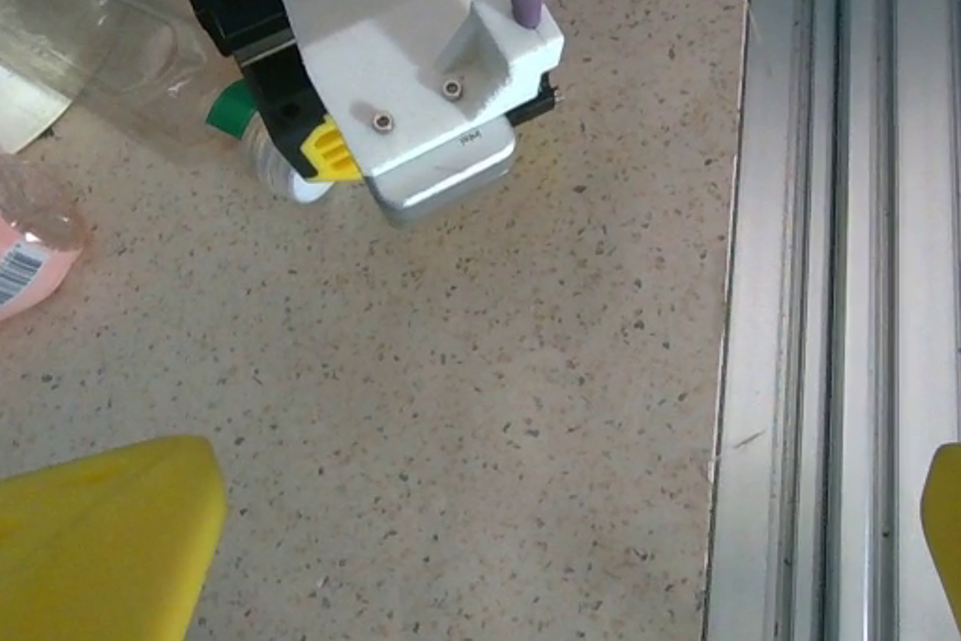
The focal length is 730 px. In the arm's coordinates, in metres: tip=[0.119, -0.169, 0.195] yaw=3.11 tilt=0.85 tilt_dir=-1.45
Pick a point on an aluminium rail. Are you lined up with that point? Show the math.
Aluminium rail: at (896, 216)
Going straight down, the gripper lands at: (662, 490)
Offset right in the image ≈ 0.094 m
Offset up in the image ≈ 0.099 m
Image right, in the arm's axes = (cos(yaw), sin(yaw)) = (cos(3.11), sin(3.11)) = (-1.000, 0.032)
Image up, in the arm's axes = (-sin(yaw), cos(yaw)) = (-0.032, -1.000)
Move = offset right · image right + offset up · image up = 0.094 · (-1.000, 0.032) + 0.099 · (-0.032, -1.000) = (-0.097, -0.096) m
New position = tip + move = (0.119, -0.169) + (-0.097, -0.096) = (0.022, -0.265) m
Distance to move = √((-0.097)² + (-0.096)²) = 0.136 m
Lined up (within 0.02 m)? 0.136 ≥ 0.02, so no
